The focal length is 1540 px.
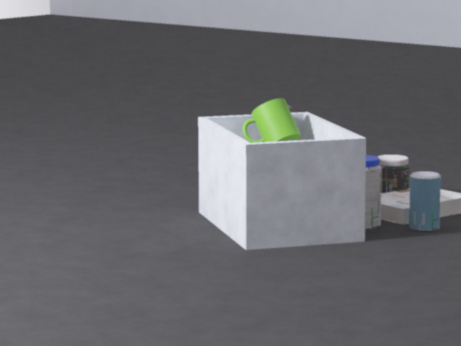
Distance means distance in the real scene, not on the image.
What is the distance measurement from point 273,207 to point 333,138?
269 millimetres

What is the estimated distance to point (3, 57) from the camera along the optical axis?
6622 millimetres

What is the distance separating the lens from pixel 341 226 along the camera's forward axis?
321.7cm

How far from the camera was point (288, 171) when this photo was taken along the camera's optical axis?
316.3 centimetres

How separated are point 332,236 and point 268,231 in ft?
0.465

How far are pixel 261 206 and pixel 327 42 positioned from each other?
13.328 feet

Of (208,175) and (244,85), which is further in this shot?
(244,85)

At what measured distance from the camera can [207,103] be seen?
17.181 feet

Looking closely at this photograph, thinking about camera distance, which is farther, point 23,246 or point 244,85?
point 244,85

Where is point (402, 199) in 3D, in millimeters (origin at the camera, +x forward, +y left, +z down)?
(3487, -389, 60)

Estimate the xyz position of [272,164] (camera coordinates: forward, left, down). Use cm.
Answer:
(315.1, -8.6, -1.7)

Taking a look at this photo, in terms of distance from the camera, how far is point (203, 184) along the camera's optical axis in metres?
3.477

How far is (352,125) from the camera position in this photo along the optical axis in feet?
15.634

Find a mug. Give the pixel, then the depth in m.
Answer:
(273, 122), 3.425 m

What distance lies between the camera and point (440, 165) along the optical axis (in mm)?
4090

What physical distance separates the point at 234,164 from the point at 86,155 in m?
1.121

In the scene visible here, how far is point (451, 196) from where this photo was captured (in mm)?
3516

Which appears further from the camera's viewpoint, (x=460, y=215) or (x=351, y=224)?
(x=460, y=215)
